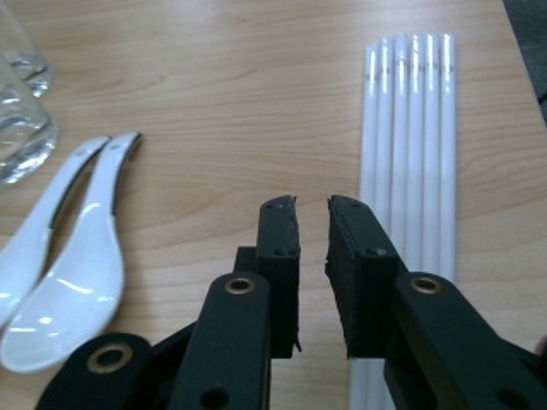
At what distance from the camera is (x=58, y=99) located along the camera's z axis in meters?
0.266

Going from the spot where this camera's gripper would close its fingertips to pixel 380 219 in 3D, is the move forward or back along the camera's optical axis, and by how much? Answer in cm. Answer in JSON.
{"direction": "forward", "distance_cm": 4.1}

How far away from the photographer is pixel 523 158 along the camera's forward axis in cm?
15.9

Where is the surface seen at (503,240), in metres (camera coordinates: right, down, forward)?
(0.088, 0.013, 0.140)

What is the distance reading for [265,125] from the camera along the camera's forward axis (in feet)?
0.673

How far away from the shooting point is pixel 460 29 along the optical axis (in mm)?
218

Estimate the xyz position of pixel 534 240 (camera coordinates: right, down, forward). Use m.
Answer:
(0.099, 0.013, 0.138)

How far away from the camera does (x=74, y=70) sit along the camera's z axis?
11.20 inches

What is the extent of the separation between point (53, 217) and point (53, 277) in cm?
3.5

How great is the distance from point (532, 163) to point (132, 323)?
0.600 feet

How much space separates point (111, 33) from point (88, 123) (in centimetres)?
11.3

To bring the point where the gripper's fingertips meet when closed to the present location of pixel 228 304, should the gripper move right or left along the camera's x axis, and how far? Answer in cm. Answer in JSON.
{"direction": "left", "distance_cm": 1.9}

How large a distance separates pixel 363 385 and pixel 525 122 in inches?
5.55

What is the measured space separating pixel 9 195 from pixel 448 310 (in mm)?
241

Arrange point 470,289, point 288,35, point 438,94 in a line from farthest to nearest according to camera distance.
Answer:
point 288,35, point 438,94, point 470,289

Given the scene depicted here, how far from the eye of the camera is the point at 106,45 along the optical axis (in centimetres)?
29.8

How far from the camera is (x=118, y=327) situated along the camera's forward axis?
0.506ft

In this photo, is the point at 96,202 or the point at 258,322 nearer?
the point at 258,322

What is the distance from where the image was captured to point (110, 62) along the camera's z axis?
0.281 m

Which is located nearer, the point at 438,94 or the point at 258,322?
the point at 258,322

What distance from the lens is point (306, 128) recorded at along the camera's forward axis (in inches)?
7.77

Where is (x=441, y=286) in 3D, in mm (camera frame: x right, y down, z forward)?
(31, 15, 68)

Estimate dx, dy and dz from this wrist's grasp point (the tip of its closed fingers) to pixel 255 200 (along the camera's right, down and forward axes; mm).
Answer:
(-19, -8, 65)

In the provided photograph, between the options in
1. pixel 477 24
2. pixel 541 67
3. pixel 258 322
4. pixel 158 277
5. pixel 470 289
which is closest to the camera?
pixel 258 322

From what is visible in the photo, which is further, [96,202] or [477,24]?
[477,24]

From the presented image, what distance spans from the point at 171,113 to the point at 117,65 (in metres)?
0.085

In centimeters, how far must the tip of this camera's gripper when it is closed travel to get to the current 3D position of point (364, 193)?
6.0
